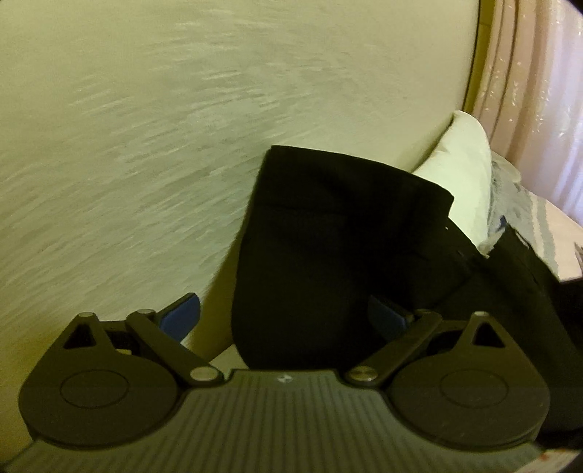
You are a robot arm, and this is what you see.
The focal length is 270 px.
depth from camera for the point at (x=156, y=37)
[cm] About 8.4 cm from the camera.
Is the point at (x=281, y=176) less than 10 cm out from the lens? no
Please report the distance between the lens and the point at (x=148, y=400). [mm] Roughly 49 mm from the viewpoint.
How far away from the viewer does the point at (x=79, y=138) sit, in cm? Depth: 8.2 cm.
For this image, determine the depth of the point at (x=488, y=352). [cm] I'd estimate 6.0 cm.
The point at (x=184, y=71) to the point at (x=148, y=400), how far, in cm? Estimated: 13.8 cm.
